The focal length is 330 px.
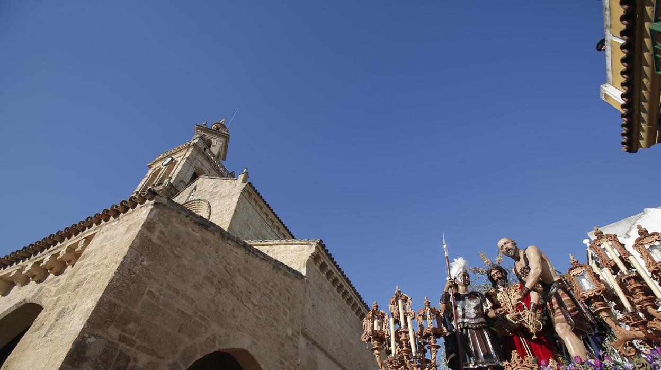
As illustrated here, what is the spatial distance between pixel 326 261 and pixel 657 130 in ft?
30.9

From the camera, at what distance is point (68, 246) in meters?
7.49

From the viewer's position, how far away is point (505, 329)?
4336 millimetres

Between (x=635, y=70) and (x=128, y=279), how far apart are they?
9.65m

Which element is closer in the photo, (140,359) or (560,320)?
(560,320)

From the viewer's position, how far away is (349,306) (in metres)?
13.7

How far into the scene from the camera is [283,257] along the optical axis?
11.6 m

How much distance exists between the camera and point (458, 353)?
4.28 m

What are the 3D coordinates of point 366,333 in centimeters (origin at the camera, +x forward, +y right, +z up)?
(469, 52, -214)

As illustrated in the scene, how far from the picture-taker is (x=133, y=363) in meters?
5.12

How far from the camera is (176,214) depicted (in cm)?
703

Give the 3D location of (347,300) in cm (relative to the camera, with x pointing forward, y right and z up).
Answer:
(1356, 72, -480)

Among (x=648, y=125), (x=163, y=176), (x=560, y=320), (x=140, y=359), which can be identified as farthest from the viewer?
(x=163, y=176)

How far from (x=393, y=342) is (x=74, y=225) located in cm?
820

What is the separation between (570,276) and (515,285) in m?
0.66

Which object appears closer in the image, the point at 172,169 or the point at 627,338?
the point at 627,338

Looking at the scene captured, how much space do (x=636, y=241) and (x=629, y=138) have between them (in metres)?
4.14

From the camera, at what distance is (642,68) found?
573 cm

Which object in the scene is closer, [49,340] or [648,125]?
[49,340]

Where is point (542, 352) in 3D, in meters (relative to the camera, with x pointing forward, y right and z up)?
(3.95, 2.57, -2.03)

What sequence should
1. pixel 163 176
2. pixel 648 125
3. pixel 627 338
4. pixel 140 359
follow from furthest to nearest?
pixel 163 176
pixel 648 125
pixel 140 359
pixel 627 338

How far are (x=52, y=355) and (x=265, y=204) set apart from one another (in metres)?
11.2

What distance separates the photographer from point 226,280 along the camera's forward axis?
7410 mm
